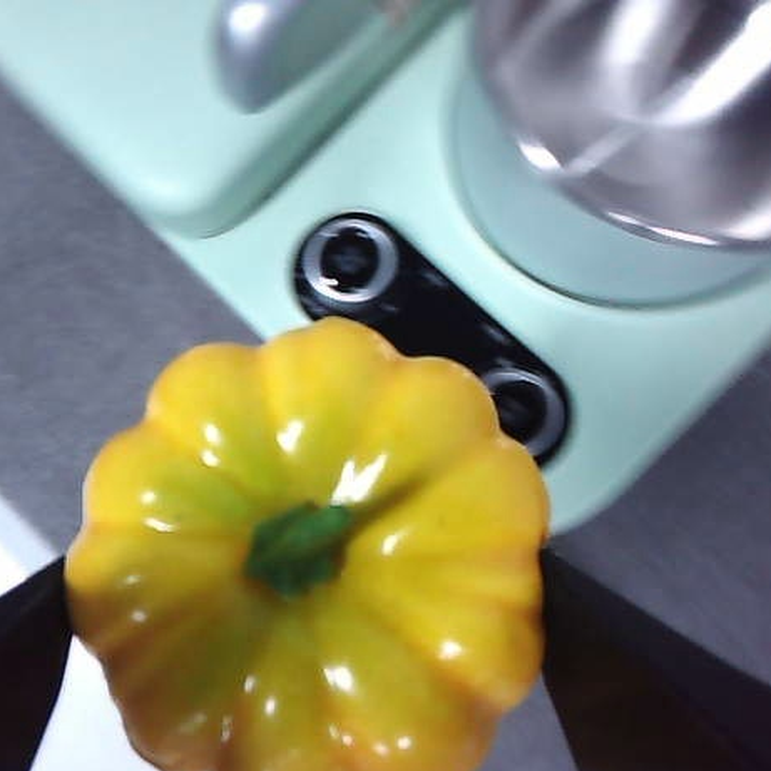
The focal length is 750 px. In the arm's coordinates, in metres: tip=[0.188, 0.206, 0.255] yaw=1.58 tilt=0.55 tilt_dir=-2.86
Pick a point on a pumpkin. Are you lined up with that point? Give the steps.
Pumpkin: pixel (308, 557)
Going straight down, the gripper lands at: (307, 580)
Offset right in the picture ~ 0.002 m
Offset up in the picture ~ 0.004 m
Picture right, in the arm's axes = (cos(yaw), sin(yaw)) = (cos(1.58), sin(1.58)) = (-0.009, 1.000)
Picture up, in the arm's axes = (-sin(yaw), cos(yaw)) = (-1.000, -0.009)
Move = offset right * picture right + offset up * picture up = 0.002 * (-0.009, 1.000) + 0.004 * (-1.000, -0.009) = (-0.004, 0.002) m
Goal = tip + move = (0.188, 0.206) + (-0.004, 0.002) = (0.184, 0.208) m
Length of the move = sqrt((-0.004)**2 + 0.002**2) = 0.004 m
Lined up (within 0.02 m)? 0.004 < 0.02, so yes
